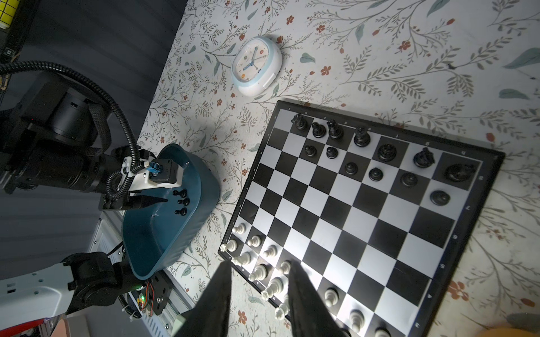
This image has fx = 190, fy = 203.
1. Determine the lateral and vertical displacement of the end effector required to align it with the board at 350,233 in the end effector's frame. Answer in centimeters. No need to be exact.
12cm right, then 10cm down
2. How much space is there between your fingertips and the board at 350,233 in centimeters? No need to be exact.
20cm
